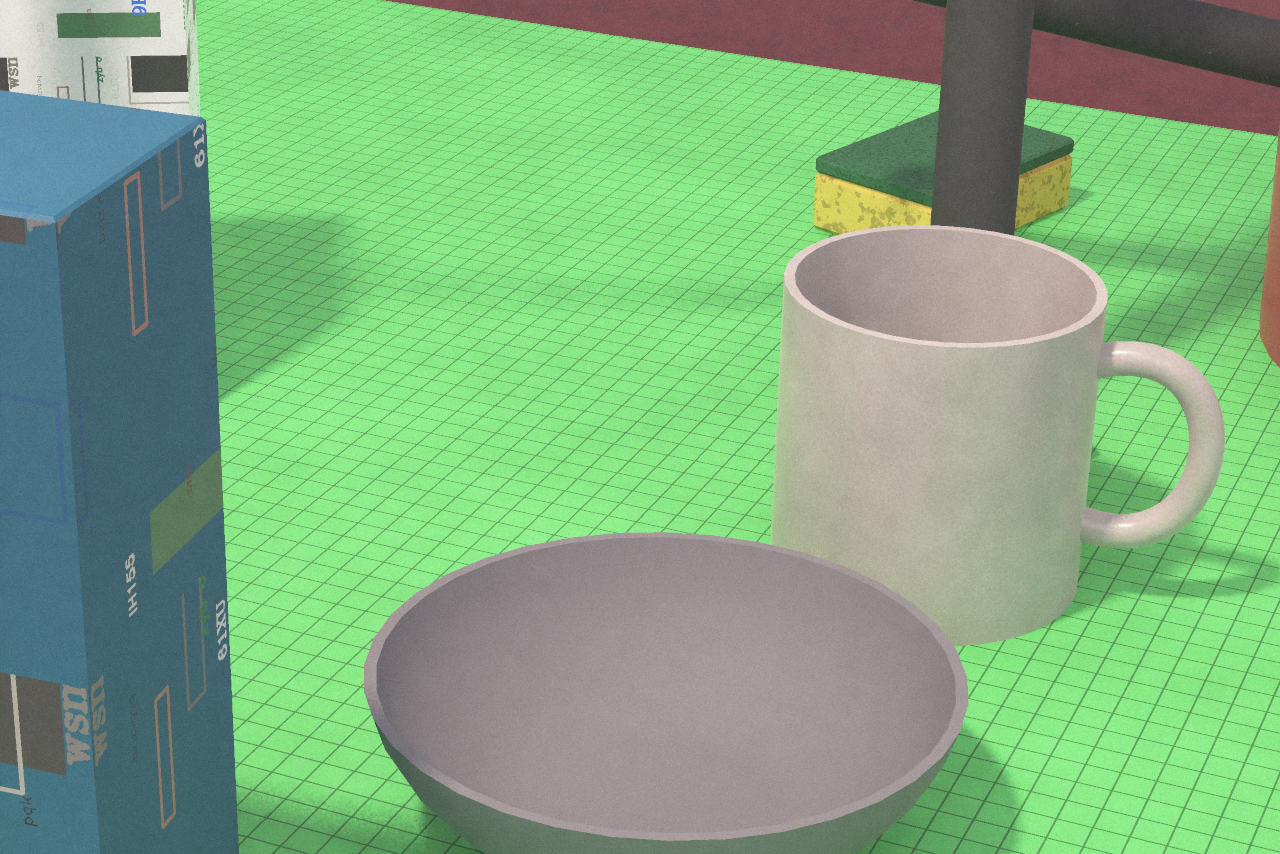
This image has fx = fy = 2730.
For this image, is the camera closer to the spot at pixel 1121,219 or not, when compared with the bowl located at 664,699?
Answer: No.
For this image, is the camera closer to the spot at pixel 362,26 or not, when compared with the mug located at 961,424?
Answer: No.
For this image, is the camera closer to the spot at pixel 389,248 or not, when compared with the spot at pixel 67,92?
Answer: No.
